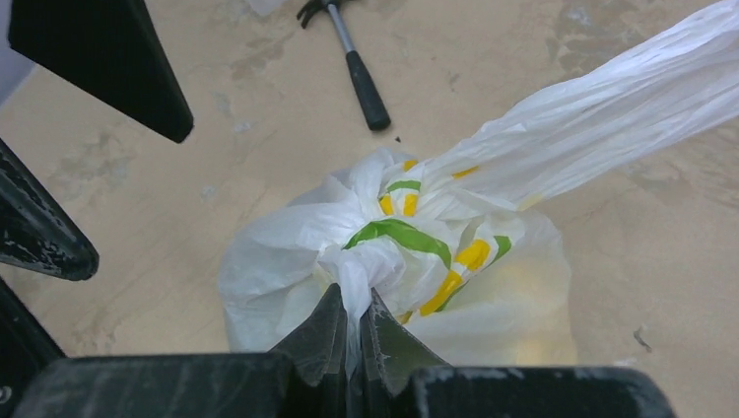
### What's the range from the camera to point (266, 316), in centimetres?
17.0

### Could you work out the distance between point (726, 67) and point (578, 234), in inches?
6.1

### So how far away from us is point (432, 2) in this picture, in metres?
0.388

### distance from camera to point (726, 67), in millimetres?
145

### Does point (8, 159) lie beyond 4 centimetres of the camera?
Yes

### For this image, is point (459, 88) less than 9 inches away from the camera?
No

